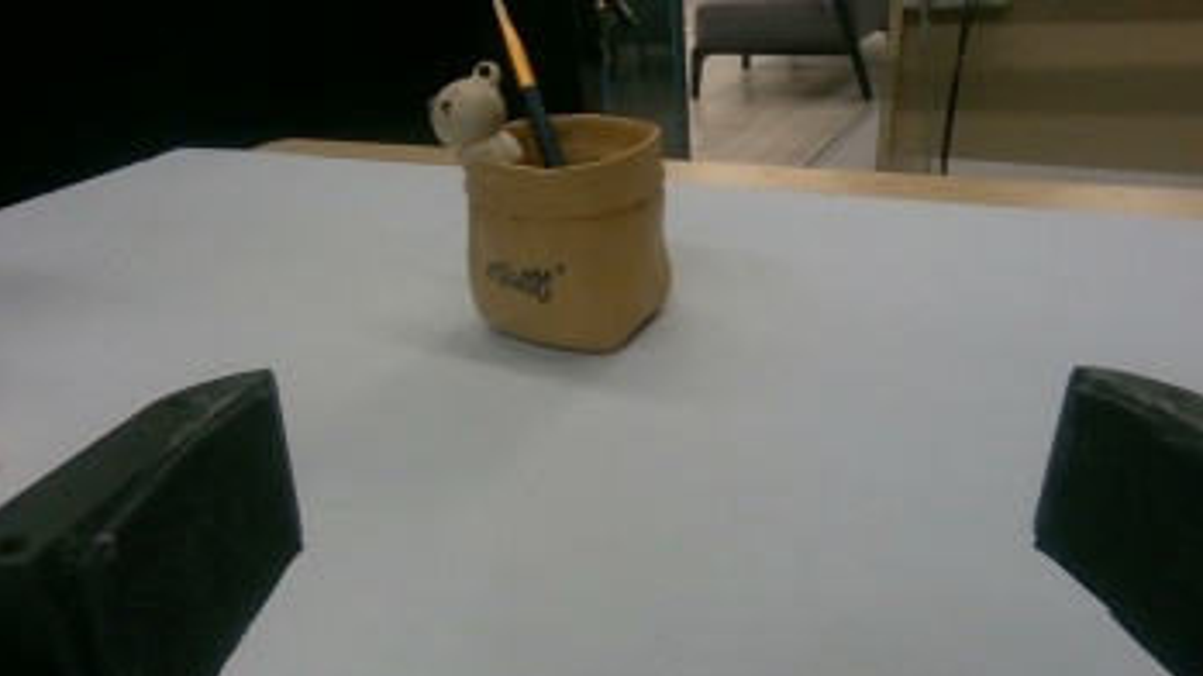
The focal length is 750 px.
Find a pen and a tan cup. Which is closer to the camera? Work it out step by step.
Pen: pixel (539, 118), depth ≈ 30.6 cm
Tan cup: pixel (567, 239), depth ≈ 27.7 cm
Compare the depths: 27.7 < 30.6
Closer to the camera: tan cup
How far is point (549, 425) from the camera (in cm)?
26.9
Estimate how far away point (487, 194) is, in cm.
28.3
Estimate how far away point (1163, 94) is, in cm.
125.2
